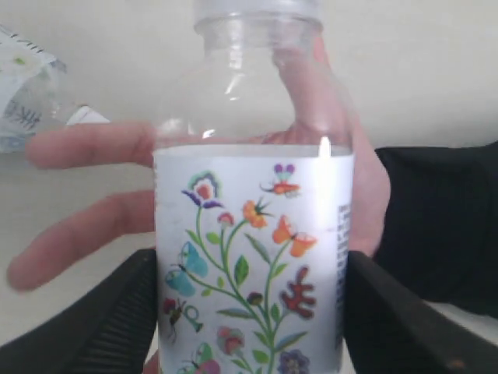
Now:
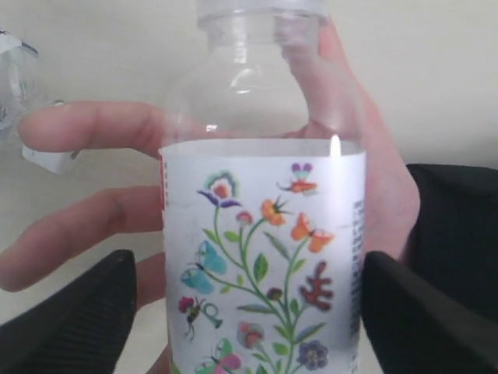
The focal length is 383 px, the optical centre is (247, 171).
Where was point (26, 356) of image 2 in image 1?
on the gripper
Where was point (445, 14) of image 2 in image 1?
[402, 27]
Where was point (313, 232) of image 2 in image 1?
moved
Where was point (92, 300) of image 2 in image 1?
on the gripper
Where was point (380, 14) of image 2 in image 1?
[343, 30]
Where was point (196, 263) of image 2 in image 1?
moved
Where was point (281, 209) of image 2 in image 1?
moved
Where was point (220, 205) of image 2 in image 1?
moved
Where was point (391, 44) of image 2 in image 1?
[354, 55]
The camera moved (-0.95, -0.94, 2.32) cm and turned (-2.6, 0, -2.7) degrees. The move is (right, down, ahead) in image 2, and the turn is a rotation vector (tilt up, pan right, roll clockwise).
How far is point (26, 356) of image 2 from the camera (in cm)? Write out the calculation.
Match in image 1: it moves with the camera, so can't triangulate
Depth by eye ≈ 6.4 cm
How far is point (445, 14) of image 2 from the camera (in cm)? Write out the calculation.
Match in image 1: (402, 27)
Lens distortion: small
Without the rotation = (402, 27) rotated by (2.6, 0, 2.7) degrees = (412, 14)
Parallax in x = 412 − 445 = -33 px
Pixels from centre = 412 − 247 = 165 px
Depth = (focal length × move right − pixels from centre × move ahead) ÷ parallax = (383 × (-0.95) − 165 × 2.32) ÷ (-33) = (-363.85 − 382.8) ÷ (-33) = -746.65 ÷ (-33) = 22.6 cm
